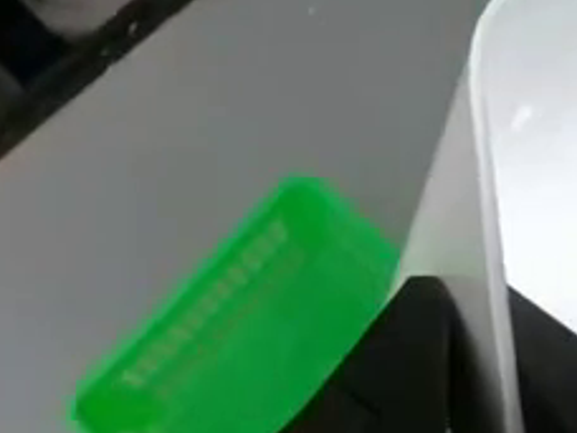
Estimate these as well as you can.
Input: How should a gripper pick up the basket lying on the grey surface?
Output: Grip it by its rim.
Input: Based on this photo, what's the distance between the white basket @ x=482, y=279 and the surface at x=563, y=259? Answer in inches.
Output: 3.8
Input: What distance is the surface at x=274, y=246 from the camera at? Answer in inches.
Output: 12.0
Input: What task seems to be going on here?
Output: The gripper seems to be moving or holding a white container above the surface.
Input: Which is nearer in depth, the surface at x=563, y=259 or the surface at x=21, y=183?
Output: surface at x=563, y=259
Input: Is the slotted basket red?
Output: No, it's bright green.
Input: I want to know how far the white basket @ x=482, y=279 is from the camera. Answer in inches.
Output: 3.5
